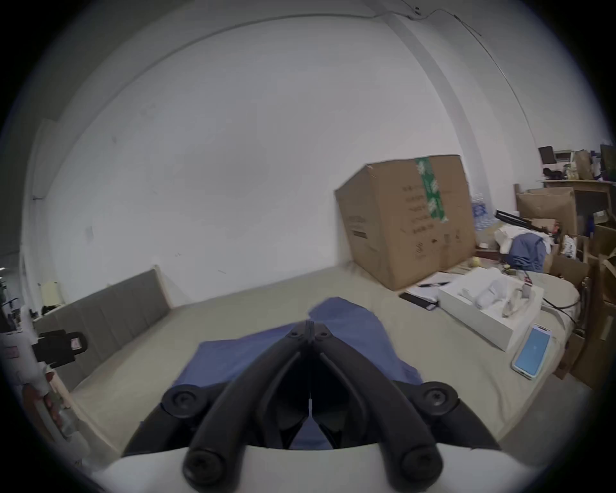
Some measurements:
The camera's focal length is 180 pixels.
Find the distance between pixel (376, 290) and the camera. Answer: About 72.9 cm.
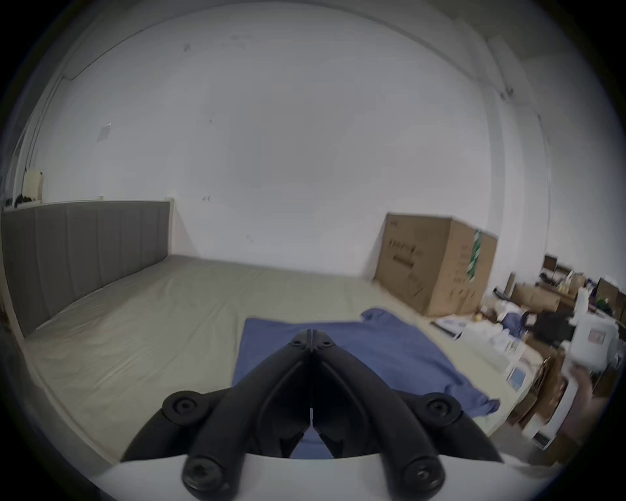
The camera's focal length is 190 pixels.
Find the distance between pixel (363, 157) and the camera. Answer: About 116.6 cm.
